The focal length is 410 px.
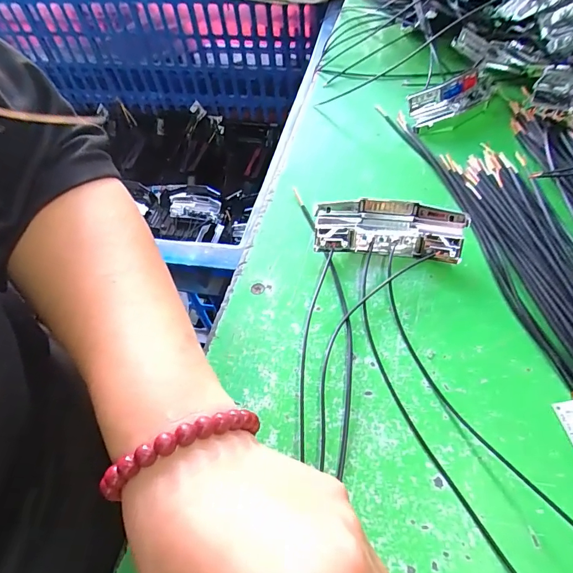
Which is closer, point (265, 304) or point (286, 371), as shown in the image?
point (286, 371)

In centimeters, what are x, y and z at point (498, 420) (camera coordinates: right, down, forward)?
(11.3, 7.1, 21.6)

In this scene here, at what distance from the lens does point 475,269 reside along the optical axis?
0.885 ft

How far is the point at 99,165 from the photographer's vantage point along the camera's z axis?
24.4 centimetres

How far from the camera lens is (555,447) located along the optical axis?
0.679 feet

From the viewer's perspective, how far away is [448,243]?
26.4 cm

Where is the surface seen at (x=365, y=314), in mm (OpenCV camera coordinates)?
(50, 18, 257)

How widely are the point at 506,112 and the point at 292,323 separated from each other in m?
0.279

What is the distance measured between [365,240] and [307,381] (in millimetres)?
109

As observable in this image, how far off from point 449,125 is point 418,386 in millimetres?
241

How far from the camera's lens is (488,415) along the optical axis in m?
0.217

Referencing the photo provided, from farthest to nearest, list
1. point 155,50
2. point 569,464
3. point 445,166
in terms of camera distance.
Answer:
point 155,50
point 445,166
point 569,464

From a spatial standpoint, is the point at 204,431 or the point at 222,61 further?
the point at 222,61

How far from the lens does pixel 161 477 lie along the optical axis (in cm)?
14.6

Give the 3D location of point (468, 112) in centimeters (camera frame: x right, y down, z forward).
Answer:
(15.8, -15.1, 35.3)

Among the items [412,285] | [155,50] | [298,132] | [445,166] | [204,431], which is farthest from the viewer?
[155,50]

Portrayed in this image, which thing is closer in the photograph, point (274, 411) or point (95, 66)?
point (274, 411)

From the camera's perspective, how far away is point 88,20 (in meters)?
0.862

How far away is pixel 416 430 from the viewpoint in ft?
0.707

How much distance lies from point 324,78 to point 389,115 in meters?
0.088

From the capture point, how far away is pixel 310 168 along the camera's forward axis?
13.32 inches

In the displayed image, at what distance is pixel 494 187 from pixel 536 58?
0.476ft
